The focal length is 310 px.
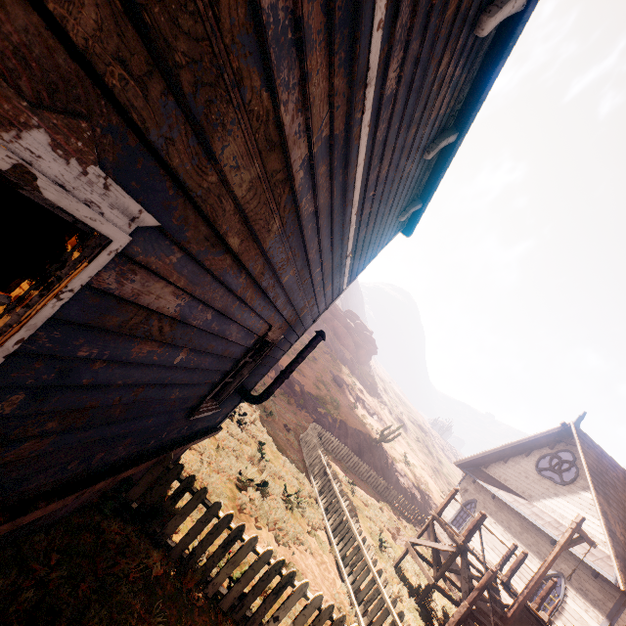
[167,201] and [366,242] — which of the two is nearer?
[167,201]

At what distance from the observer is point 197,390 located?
12.7 ft

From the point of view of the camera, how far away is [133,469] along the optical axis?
12.2ft

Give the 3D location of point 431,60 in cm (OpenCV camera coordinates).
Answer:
(98, -210, 259)

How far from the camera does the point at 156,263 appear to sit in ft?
5.69

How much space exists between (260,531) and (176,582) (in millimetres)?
2649

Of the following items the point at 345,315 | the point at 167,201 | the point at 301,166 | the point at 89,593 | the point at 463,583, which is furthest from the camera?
the point at 345,315

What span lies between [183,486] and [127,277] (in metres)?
4.02

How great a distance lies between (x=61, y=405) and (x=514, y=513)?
2098 cm

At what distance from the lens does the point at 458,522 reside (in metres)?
20.3

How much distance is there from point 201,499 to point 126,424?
2263 mm

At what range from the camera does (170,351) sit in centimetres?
262

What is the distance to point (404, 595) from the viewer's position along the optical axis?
963 centimetres

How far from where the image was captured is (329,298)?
6.39 metres

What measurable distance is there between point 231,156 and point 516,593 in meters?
14.7

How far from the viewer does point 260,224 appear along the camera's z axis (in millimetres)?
2295

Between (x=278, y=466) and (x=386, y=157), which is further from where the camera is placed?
(x=278, y=466)

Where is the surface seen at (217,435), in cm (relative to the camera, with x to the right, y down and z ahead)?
(-271, 349, 889)

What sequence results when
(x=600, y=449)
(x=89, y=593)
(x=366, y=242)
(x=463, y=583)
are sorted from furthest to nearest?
(x=600, y=449), (x=463, y=583), (x=366, y=242), (x=89, y=593)

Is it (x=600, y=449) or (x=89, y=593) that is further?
(x=600, y=449)

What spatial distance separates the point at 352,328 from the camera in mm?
51719

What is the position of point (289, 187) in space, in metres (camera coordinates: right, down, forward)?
(-0.17, -0.92, 2.28)

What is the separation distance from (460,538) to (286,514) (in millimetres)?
6021
